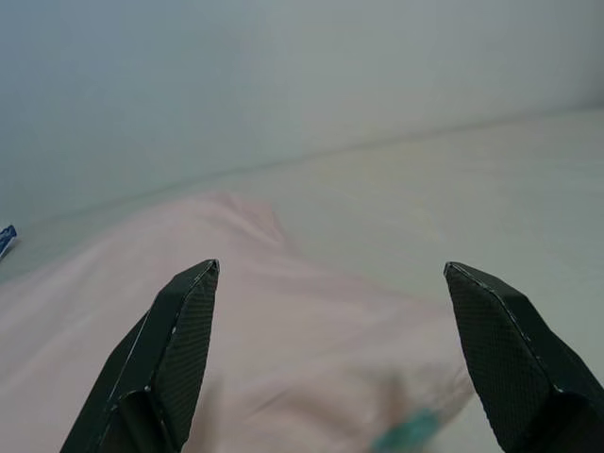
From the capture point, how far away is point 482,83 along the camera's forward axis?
888 mm

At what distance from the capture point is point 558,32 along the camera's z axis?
86.4 centimetres

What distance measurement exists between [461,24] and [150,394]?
953 millimetres

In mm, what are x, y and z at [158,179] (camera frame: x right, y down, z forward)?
(-328, -95, 854)

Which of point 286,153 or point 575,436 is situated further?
point 286,153

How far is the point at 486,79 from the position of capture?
2.906ft

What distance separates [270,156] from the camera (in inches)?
34.62

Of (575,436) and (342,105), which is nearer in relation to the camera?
(575,436)

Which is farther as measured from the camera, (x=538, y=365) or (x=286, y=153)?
(x=286, y=153)

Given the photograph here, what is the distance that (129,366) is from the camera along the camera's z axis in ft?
0.23

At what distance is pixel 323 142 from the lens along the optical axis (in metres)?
0.89

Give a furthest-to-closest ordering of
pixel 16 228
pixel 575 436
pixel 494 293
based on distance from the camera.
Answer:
1. pixel 16 228
2. pixel 494 293
3. pixel 575 436

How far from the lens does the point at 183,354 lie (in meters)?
0.08

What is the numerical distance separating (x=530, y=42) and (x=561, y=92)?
15.9 centimetres

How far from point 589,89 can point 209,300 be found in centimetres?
116.4

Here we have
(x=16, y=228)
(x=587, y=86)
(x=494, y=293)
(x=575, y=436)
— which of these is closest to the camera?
(x=575, y=436)

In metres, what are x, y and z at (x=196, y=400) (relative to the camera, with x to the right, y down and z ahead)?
(-0.025, 0.042, 0.090)

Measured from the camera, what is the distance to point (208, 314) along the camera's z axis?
102 mm

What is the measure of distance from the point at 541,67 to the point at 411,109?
1.055 ft

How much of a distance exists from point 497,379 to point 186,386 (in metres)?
0.07

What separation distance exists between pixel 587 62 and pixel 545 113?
0.481 feet

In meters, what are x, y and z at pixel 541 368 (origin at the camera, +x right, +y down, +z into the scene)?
(0.043, 0.027, 0.070)

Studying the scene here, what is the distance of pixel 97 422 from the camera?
62 millimetres
